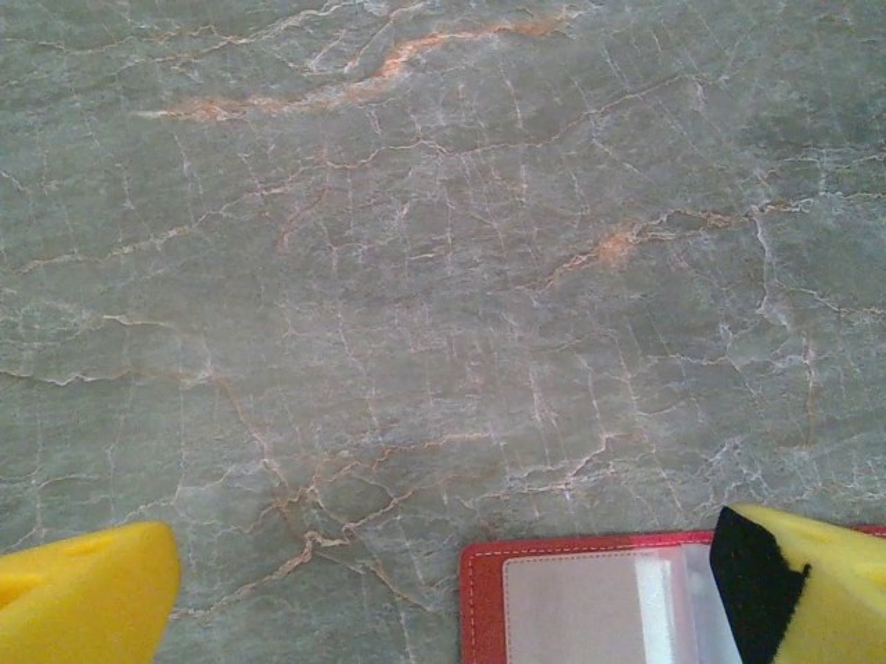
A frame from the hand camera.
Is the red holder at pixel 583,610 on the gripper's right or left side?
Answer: Right.
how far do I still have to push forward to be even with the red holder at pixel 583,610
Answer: 0.053 meters.
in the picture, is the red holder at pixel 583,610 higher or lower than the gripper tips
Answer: Lower.
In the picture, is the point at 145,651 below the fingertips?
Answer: Yes.
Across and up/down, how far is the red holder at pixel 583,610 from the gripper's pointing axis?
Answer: Right 0.047 meters and down 0.089 meters.
